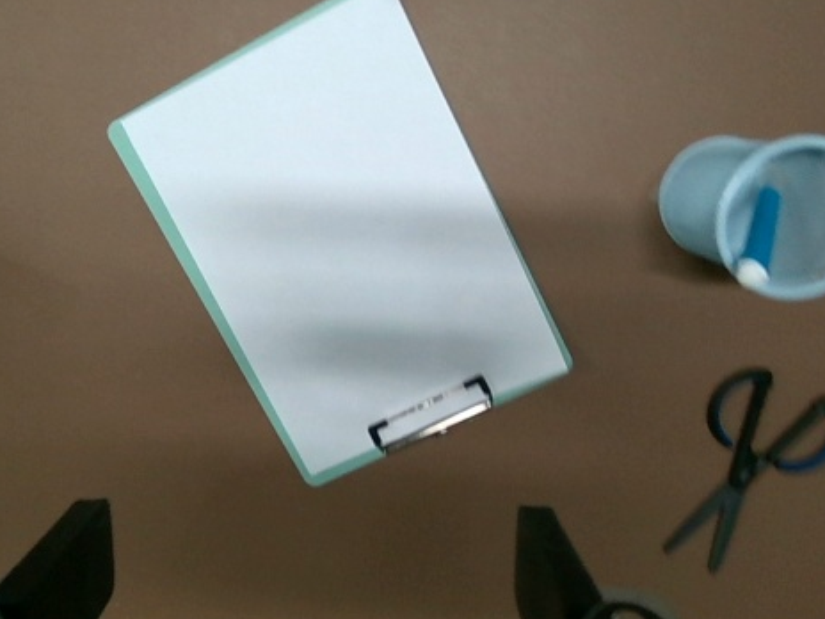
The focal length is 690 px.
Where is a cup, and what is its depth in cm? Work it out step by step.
Position in the image: (813, 160)
Opposite edges: (771, 142), (774, 298)
Span in the image = sqrt((774 - 771)**2 + (298 - 142)**2) = 156 px
Actual span ~ 8.9 cm
Depth = focal length * actual span / span in the image = 690 * 8.9 / 156 = 39.4 cm
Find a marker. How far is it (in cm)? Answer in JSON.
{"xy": [758, 235], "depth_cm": 38.8}
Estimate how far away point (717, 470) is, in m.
0.509
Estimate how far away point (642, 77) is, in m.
0.459
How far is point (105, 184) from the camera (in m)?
0.496
